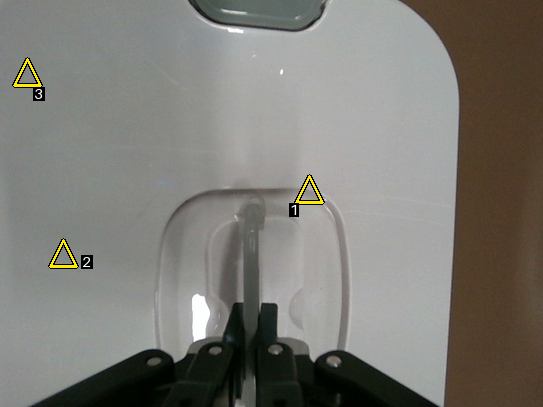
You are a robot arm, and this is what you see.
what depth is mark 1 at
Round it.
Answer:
The estimated depth of mark 1 from the camera is 18 cm.
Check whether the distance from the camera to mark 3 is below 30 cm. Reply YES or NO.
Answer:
YES
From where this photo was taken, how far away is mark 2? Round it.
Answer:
From where the picture was taken, mark 2 is about 17 cm away.
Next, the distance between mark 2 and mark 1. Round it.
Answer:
The distance of mark 2 from mark 1 is about 12 cm.
